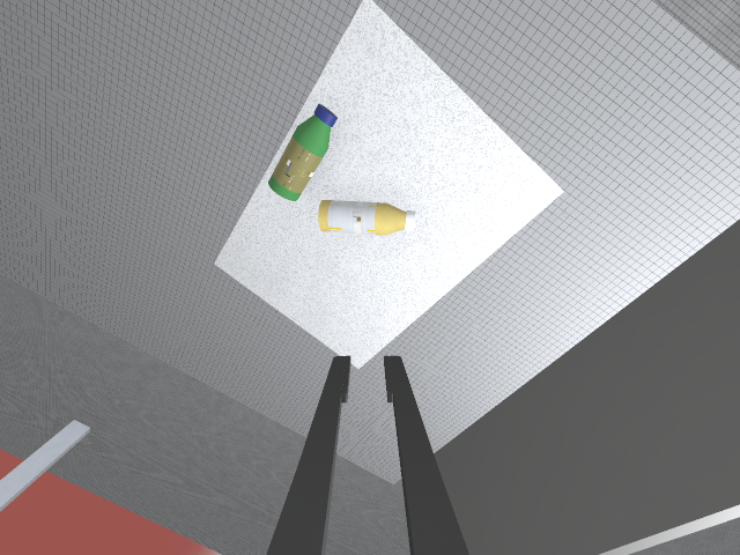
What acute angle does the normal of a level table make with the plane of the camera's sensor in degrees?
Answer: 62
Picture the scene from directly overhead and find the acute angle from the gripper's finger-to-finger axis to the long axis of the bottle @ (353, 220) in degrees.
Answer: 1
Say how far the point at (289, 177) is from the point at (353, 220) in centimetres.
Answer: 10.8
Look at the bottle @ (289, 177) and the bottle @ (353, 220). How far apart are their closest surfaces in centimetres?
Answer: 3.2
